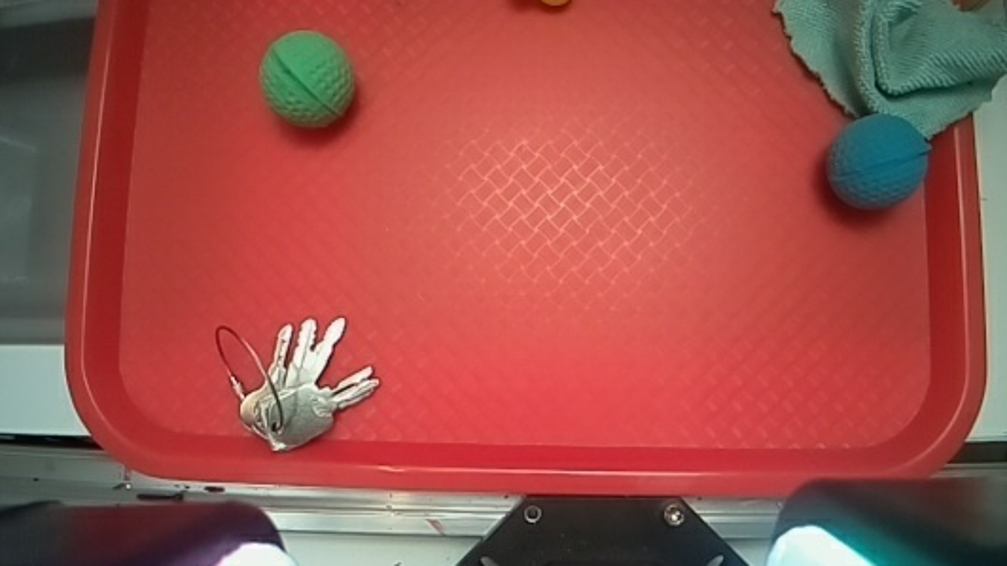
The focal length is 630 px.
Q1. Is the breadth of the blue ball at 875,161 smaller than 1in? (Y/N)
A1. N

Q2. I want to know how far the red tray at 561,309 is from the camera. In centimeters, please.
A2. 28.3cm

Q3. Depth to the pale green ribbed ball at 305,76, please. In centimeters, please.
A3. 25.8cm

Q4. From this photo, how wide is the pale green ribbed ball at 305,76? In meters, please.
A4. 0.039m

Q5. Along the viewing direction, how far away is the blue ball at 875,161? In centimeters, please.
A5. 24.6cm

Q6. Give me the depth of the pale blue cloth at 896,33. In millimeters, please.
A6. 272mm

